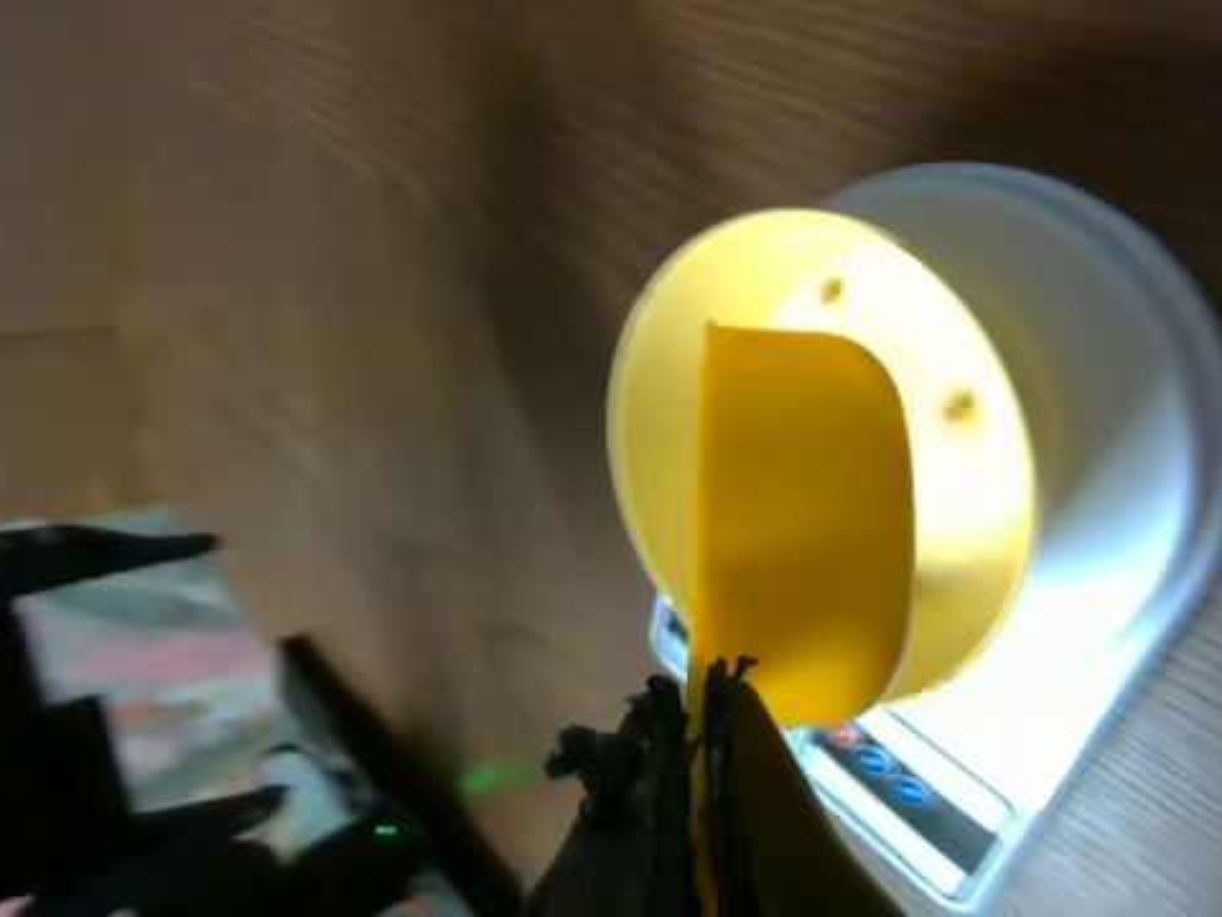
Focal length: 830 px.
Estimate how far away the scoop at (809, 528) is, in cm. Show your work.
True span: about 3.1 cm
Edges: (693, 522), (914, 535)
Span in the image = sqrt((914 - 693)^2 + (535 - 522)^2) = 221 px
Depth = focal length * true span / span in the image = 830 * 3.1 / 221 = 11.6 cm
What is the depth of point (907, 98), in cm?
24.2
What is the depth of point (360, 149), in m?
0.457
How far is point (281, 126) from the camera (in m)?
0.516
